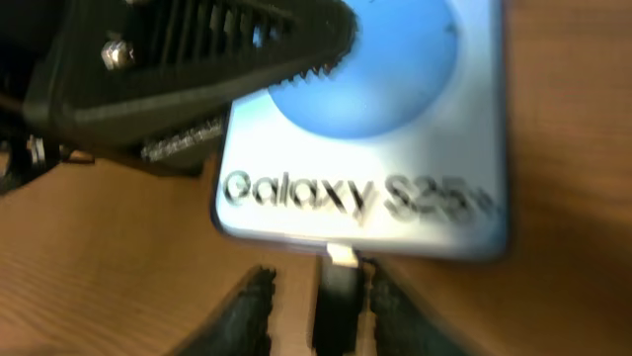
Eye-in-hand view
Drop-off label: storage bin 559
In this image, is the spot at pixel (335, 301) over 10 cm away from the camera?
=> No.
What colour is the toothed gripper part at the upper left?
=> The toothed gripper part is black.
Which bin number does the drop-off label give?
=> The label gives bin 559.
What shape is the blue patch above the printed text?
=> The blue patch looks round.
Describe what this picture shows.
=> A blurry close-up shows a white rectangular item with a blue patch and the text "Galaxy S25+" over a brown surface, with black gripper parts at the upper left and a dark object with a pale tip at the bottom.
